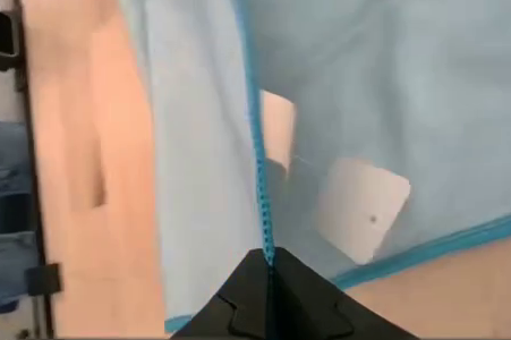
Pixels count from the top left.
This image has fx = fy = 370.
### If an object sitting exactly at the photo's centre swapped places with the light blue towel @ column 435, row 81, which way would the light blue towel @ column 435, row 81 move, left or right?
Left

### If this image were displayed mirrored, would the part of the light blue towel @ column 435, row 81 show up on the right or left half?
Left

